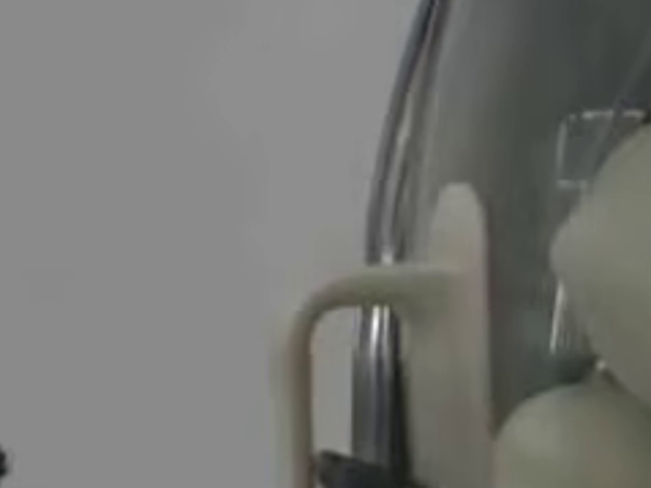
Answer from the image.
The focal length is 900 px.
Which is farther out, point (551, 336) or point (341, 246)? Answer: Point (341, 246).
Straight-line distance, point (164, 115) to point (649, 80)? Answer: ~27.4 centimeters.
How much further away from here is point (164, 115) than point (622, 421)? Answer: ~21.1 centimeters.
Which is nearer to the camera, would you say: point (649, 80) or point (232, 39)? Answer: Point (649, 80).
